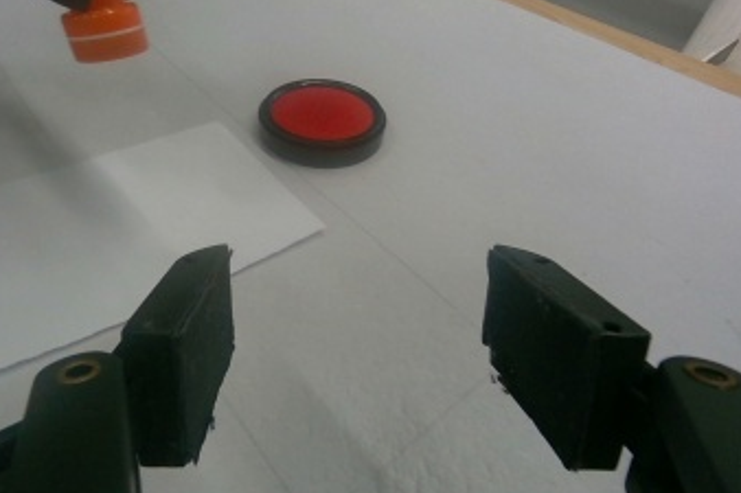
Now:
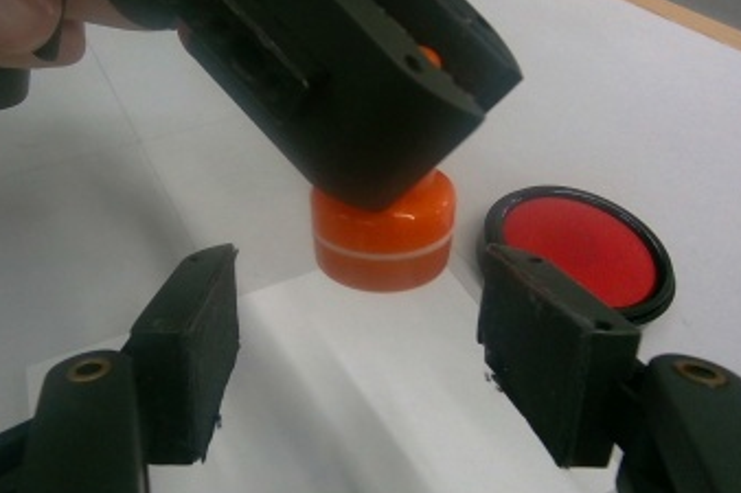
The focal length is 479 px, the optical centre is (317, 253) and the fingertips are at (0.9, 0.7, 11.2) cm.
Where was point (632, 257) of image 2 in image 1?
[359, 112]
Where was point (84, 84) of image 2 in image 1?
out of view
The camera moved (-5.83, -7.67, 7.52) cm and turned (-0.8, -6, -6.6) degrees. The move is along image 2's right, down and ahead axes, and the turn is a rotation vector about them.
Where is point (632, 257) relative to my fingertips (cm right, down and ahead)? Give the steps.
In image 1: (359, 112)
Lens distortion: small
With the camera's turn undone = (359, 112) rotated by (0.8, 6, 6.6) degrees = (427, 111)
Shift in x = 427 - 632 = -205 px
Pixels from centre = 427 - 317 = 110 px
Depth = (focal length * move right - pixels from centre * move ahead) / shift = (479 * (-5.83) - 110 * 7.52) / (-205) = (-2792.57 - 827.2) / (-205) = -3619.77 / (-205) = 17.7 cm
Right of the camera: about 11.8 cm
Down from the camera: about 0.1 cm
From the fingertips = (right, down, depth) - fingertips = (11.8, 0.1, 17.7) - (0.9, 0.7, 11.2) = (10.9, -0.6, 6.5) cm
Would closing now pinch that exact spot? no
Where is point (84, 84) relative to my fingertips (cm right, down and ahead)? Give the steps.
In image 1: out of view, so can't triangulate
Estimated depth: about 25.6 cm
Right of the camera: about -12.6 cm
Down from the camera: about -9.1 cm
From the fingertips = (right, down, depth) - fingertips = (-12.6, -9.1, 25.6) - (0.9, 0.7, 11.2) = (-13.5, -9.8, 14.4) cm
Would closing now pinch that exact spot? no
